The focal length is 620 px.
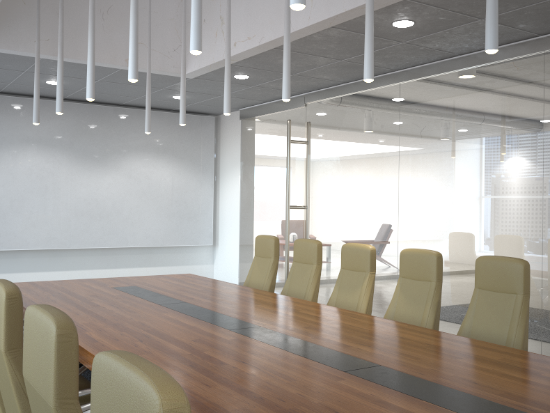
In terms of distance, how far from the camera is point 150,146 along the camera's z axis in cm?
1111

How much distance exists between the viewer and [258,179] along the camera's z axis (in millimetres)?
10705

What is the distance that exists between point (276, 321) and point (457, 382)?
1.76 m

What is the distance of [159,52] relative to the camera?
315 inches

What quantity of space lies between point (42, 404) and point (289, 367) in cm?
160

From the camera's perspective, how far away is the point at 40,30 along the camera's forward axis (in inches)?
282

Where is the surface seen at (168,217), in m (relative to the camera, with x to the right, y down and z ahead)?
(-1.96, 0.20, 11.33)

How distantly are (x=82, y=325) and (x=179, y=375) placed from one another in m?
1.49

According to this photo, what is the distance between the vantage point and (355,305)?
228 inches

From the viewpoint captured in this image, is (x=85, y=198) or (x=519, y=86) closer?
(x=519, y=86)

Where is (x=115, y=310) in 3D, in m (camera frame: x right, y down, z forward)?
(-1.29, 0.83, 4.95)

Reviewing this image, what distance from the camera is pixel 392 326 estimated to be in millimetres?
4507

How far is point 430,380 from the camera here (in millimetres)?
3113

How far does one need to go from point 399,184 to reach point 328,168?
57.9 inches

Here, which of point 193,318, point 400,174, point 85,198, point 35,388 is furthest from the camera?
point 85,198

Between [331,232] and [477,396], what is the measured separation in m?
6.19

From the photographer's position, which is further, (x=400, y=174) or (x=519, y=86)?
(x=400, y=174)

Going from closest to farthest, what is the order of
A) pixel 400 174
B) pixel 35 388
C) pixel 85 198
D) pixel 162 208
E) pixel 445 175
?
pixel 35 388, pixel 445 175, pixel 400 174, pixel 85 198, pixel 162 208

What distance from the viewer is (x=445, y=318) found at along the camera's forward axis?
7.28 metres

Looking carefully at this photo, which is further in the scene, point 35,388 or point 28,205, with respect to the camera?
point 28,205

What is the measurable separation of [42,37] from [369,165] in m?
4.43

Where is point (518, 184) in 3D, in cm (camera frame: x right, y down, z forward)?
(254, -23, 649)

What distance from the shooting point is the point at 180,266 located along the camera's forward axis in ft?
38.4
